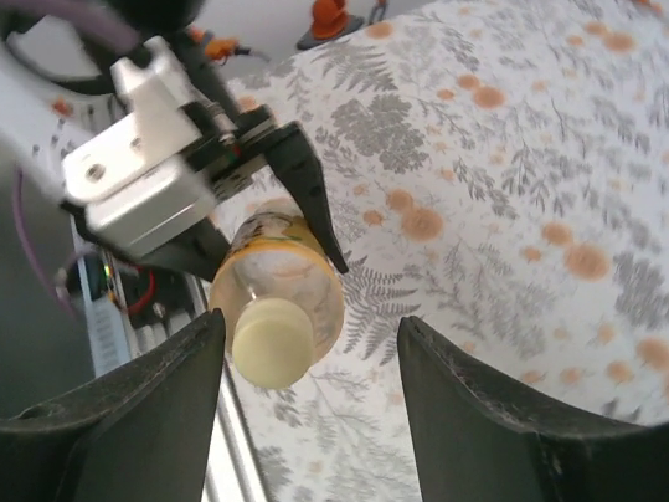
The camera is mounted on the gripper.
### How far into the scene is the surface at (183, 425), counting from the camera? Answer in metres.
0.101

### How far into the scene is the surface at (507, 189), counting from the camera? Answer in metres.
0.570

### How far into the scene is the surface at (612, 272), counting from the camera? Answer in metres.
0.500

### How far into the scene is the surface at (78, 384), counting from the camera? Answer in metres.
0.500

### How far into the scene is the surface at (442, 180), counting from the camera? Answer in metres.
0.586

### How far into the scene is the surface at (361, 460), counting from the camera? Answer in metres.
0.430

